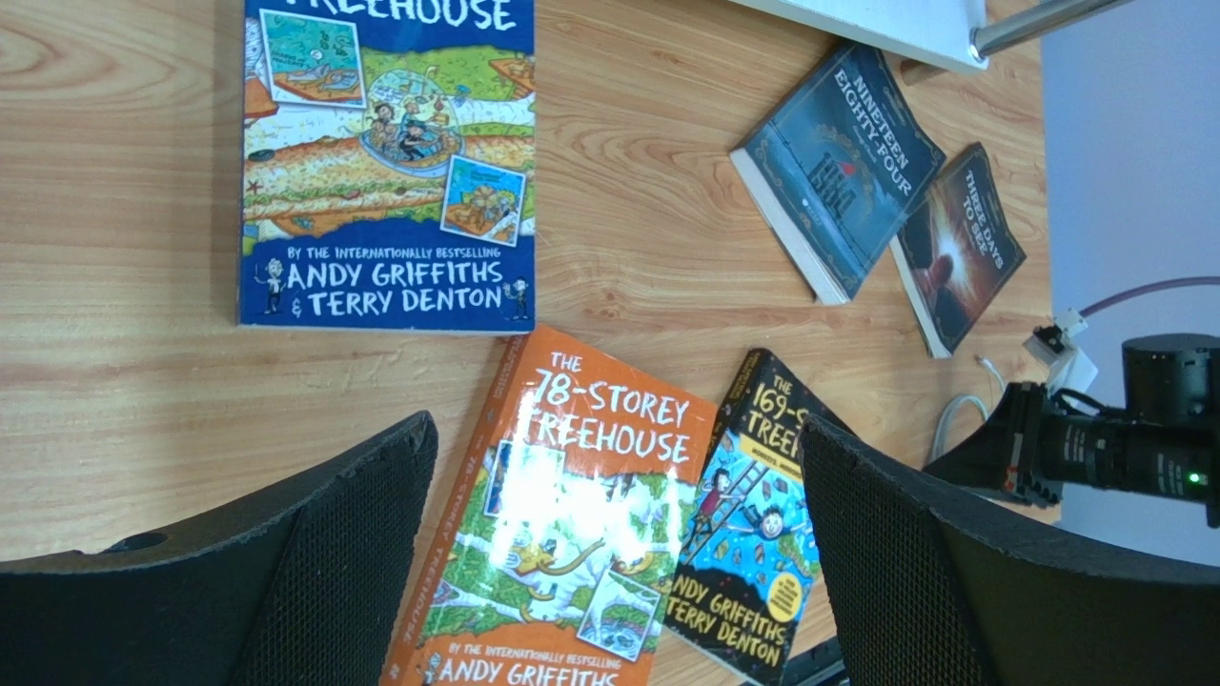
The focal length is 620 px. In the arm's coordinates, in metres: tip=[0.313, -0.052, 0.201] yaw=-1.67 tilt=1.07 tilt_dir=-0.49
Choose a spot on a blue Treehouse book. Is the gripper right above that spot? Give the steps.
Blue Treehouse book: pixel (387, 155)
Spot straight below the gripper: (398, 409)
Gap right in the picture ~ -0.018 m
Gap up in the picture ~ 0.116 m
Picture right, in the arm's axes = (cos(yaw), sin(yaw)) = (cos(-1.67), sin(-1.67)) = (-0.099, -0.995)
Picture up, in the arm's axes = (-sin(yaw), cos(yaw)) = (0.995, -0.099)
Move = gap right * picture right + gap up * picture up = -0.018 * (-0.099, -0.995) + 0.116 * (0.995, -0.099) = (0.117, 0.006) m
Target = tip + move = (0.313, -0.052) + (0.117, 0.006) = (0.430, -0.046) m
Distance to move = sqrt(0.117**2 + 0.006**2) = 0.117 m
Lined up (within 0.02 m)? 0.117 >= 0.02, so no
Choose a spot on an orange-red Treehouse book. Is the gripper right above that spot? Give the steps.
Orange-red Treehouse book: pixel (536, 606)
Spot straight below the gripper: (398, 409)
Gap right in the picture ~ 0.065 m
Gap up in the picture ~ -0.102 m
Picture right, in the arm's axes = (cos(yaw), sin(yaw)) = (cos(-1.67), sin(-1.67)) = (-0.099, -0.995)
Picture up, in the arm's axes = (-sin(yaw), cos(yaw)) = (0.995, -0.099)
Move = gap right * picture right + gap up * picture up = 0.065 * (-0.099, -0.995) + (-0.102) * (0.995, -0.099) = (-0.108, -0.055) m
Target = tip + move = (0.313, -0.052) + (-0.108, -0.055) = (0.205, -0.107) m
Distance to move = sqrt((-0.108)**2 + (-0.055)**2) = 0.121 m
Lined up (within 0.02 m)? 0.121 >= 0.02, so no
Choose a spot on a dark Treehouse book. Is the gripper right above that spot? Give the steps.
Dark Treehouse book: pixel (747, 575)
Spot straight below the gripper: (398, 409)
Gap right in the picture ~ 0.228 m
Gap up in the picture ~ -0.113 m
Picture right, in the arm's axes = (cos(yaw), sin(yaw)) = (cos(-1.67), sin(-1.67)) = (-0.099, -0.995)
Picture up, in the arm's axes = (-sin(yaw), cos(yaw)) = (0.995, -0.099)
Move = gap right * picture right + gap up * picture up = 0.228 * (-0.099, -0.995) + (-0.113) * (0.995, -0.099) = (-0.135, -0.216) m
Target = tip + move = (0.313, -0.052) + (-0.135, -0.216) = (0.178, -0.268) m
Distance to move = sqrt((-0.135)**2 + (-0.216)**2) = 0.255 m
Lined up (within 0.02 m)? 0.255 >= 0.02, so no
